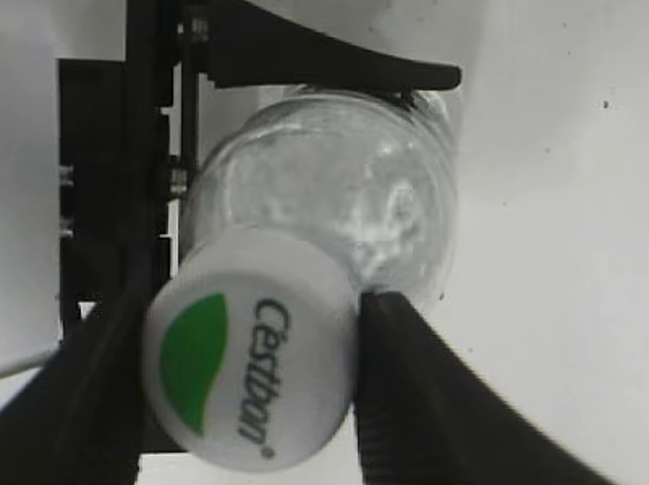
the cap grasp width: 3.0 cm
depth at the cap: 10.8 cm
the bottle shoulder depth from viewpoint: 16.8 cm
